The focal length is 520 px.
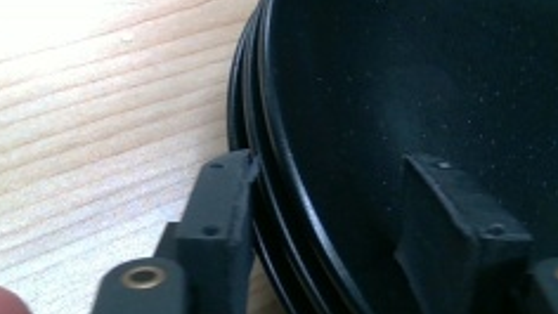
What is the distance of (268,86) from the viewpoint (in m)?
0.11

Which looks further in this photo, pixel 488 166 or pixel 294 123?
pixel 488 166

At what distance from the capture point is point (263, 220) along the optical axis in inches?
3.94

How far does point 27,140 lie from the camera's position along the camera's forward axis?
140 millimetres

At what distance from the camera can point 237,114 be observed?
0.13 metres

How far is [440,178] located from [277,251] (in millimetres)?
33

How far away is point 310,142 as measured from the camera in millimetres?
127

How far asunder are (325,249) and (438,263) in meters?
0.02

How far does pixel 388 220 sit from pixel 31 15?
0.13 metres

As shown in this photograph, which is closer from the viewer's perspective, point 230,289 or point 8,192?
point 230,289

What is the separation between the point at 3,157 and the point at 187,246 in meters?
0.09

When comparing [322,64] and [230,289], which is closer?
[230,289]

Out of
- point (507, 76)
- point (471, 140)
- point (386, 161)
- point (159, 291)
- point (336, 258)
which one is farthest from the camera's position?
point (507, 76)

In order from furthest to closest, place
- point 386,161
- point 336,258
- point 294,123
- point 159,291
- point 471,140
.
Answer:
point 471,140 > point 386,161 > point 294,123 > point 336,258 > point 159,291

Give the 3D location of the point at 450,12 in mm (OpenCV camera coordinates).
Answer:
(66, -56, 198)

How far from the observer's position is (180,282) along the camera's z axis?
6.6 centimetres

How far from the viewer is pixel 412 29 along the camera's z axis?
0.19 metres

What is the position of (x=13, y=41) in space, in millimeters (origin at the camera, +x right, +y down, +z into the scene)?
(-81, -35, 157)

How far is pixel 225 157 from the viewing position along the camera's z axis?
3.86 inches

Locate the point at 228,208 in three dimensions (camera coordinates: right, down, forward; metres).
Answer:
(-0.008, 0.008, 0.080)

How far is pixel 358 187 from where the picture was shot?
0.433ft

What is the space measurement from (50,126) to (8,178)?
0.063ft

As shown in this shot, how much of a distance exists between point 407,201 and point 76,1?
0.438 feet
